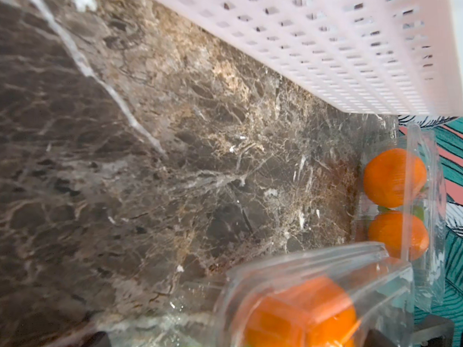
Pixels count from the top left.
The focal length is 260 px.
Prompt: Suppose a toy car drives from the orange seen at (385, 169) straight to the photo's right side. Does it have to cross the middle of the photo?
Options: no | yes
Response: no

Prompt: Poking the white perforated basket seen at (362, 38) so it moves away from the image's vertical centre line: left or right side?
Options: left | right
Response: left

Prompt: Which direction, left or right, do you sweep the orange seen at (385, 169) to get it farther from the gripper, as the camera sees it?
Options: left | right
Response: right

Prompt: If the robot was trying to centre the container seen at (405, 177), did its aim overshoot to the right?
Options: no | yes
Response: no

